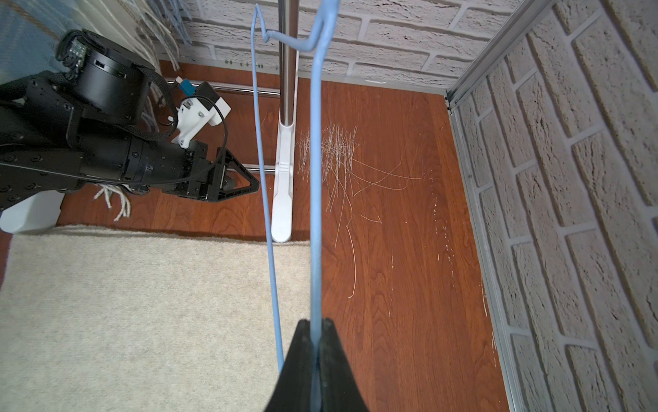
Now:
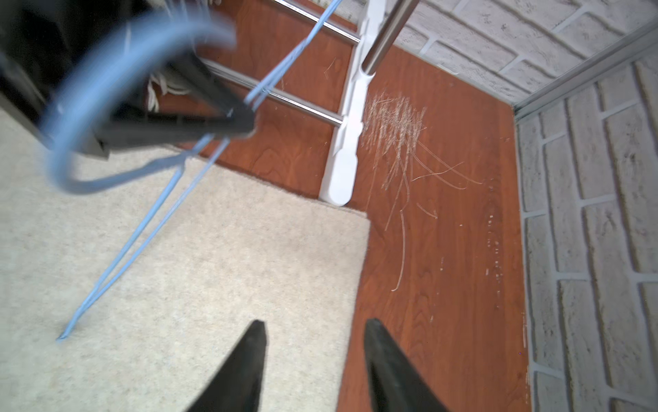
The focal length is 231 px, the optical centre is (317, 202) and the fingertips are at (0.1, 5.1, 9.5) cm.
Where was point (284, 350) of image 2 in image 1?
[258, 371]
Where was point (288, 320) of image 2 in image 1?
[258, 346]
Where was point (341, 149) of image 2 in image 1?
[276, 194]
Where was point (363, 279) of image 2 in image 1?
[322, 294]
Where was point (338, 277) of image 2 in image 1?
[293, 301]
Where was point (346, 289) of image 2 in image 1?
[301, 309]
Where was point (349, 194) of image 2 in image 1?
[288, 230]
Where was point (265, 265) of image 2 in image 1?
[231, 307]
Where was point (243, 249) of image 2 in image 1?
[212, 299]
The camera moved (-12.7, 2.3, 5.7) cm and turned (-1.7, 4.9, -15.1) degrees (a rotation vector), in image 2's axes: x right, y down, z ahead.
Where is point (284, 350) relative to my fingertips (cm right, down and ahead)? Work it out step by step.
In image 1: (258, 371)
Lens distortion: small
Corrected for the turn = (258, 371) rotated by (1.7, -4.9, 15.1) degrees = (196, 342)
Disparity in x = 196 - 284 = -88 px
Pixels from centre = 196 - 317 = -121 px
Depth = (focal length * move right - pixels from centre * move ahead) / disparity = (231 * (-12.7) - (-121) * 5.7) / (-88) = (-2933.7 - (-689.7)) / (-88) = -2244 / (-88) = 25.5 cm
Right of the camera: about -3.7 cm
Down from the camera: about 15.3 cm
From the fingertips = (right, down, depth) - fingertips = (-3.7, 15.3, 25.5) - (0.1, 5.1, 9.5) = (-3.8, 10.2, 16.0) cm
Between the fingers? no
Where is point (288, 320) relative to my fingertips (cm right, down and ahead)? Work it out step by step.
In image 1: (258, 346)
Lens distortion: small
Corrected for the turn = (258, 346) rotated by (1.7, -4.9, 15.1) degrees = (202, 318)
Disparity in x = 202 - 288 = -86 px
Pixels from centre = 202 - 317 = -115 px
Depth = (focal length * move right - pixels from centre * move ahead) / disparity = (231 * (-12.7) - (-115) * 5.7) / (-86) = (-2933.7 - (-655.5)) / (-86) = -2278.2 / (-86) = 26.5 cm
Right of the camera: about -3.3 cm
Down from the camera: about 12.6 cm
From the fingertips = (right, down, depth) - fingertips = (-3.3, 12.6, 26.5) - (0.1, 5.1, 9.5) = (-3.4, 7.5, 17.0) cm
Between the fingers? no
